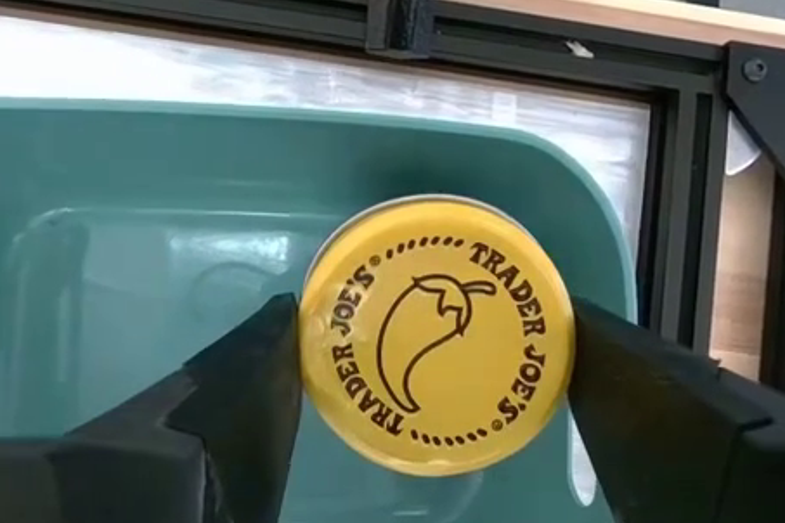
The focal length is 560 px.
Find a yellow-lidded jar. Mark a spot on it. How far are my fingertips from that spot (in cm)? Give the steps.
Where the fingertips would meet: at (435, 318), depth ≈ 10.9 cm
Yellow-lidded jar: at (435, 335), depth ≈ 9.8 cm
Ahead = object depth - fingertip depth = 9.8 - 10.9 = -1.1 cm
Right of the fingertips ≈ -0.1 cm
Down from the fingertips ≈ 0.1 cm
Straight-line distance = √(ahead² + right² + down²) = √((-1.1)² + (-0.1)² + 0.1²) = 1.1 cm
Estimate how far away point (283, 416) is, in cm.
8.9
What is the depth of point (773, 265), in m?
0.222
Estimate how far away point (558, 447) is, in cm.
16.5
